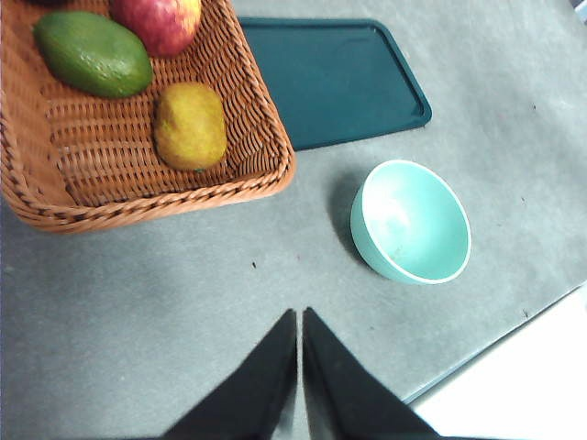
To center on the orange-brown fruit at [190, 125], the arm must translate left.
Pointing the fingers straight at the flat dark tray at [330, 77] calls for a shift of 3.3 cm to the right and 5.7 cm up.
Counting only the direction the gripper points, the woven basket at [55, 156] is ahead of the jaw tips by 19.6 cm.
From the current fingertip position, the red-yellow apple at [158, 20] is reached by moving 11.3 cm to the left, 10.3 cm up and 25.8 cm forward.
The remaining forward travel before the fingers are even with the flat dark tray at [330, 77] is 40.0 cm.
The displacement from the fingertips to the green fruit at [94, 54] in the end-effector frame is 14.8 cm to the left, 7.8 cm up and 21.8 cm forward.
